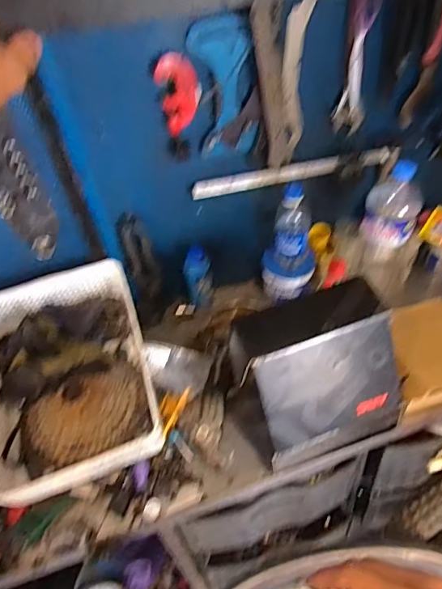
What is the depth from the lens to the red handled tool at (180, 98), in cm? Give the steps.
Edge pixels: (163, 52), (187, 157)
Real span parallel to the image plane ≈ 16.0 cm
Span in pixels = √((187 − 163)² + (157 − 52)²) = 108 px
Focal length ≈ 450 px
Distance = focal length × real span ÷ span in pixels = 450 × 16.0 ÷ 108 = 66.7 cm
